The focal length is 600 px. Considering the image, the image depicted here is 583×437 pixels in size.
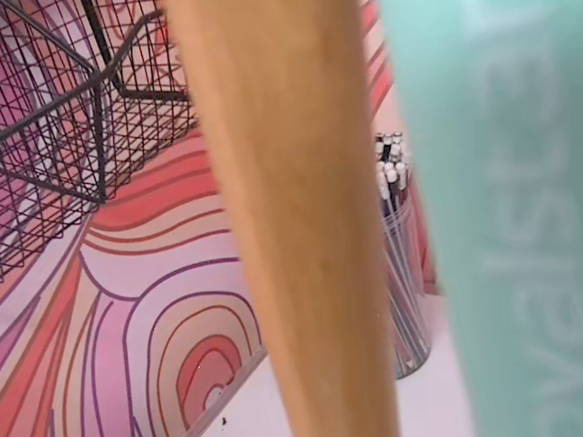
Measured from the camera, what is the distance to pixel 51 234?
1.503 feet

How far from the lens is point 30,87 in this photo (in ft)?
1.442

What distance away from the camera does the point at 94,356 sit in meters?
0.501

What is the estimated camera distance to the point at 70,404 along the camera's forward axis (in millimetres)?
484

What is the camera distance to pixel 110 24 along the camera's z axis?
46.1 centimetres

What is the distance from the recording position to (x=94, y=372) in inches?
19.76

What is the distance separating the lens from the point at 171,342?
1.879ft

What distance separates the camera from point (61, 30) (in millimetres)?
439

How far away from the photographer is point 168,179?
55.8 centimetres
